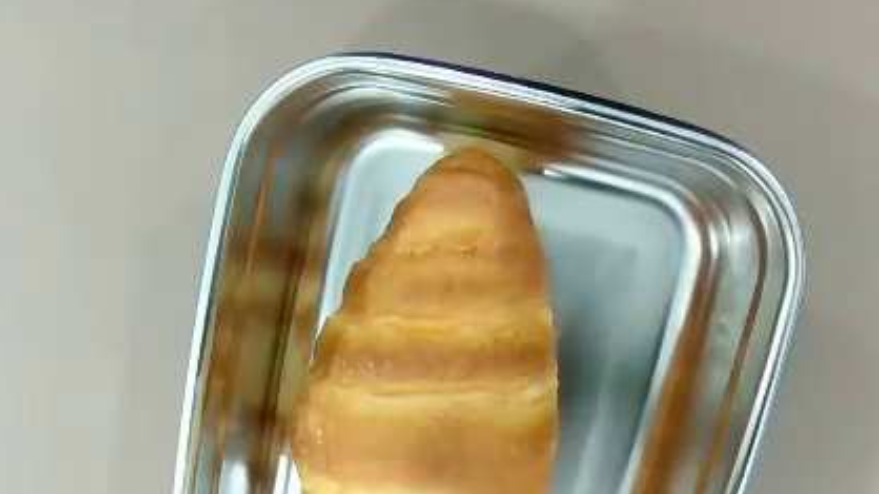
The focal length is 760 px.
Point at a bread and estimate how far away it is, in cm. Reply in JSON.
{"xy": [427, 419], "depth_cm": 17.3}
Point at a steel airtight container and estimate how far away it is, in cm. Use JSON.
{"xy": [747, 316], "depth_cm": 16.7}
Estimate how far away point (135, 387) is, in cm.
22.7
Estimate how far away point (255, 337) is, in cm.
19.3
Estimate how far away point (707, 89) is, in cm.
19.7
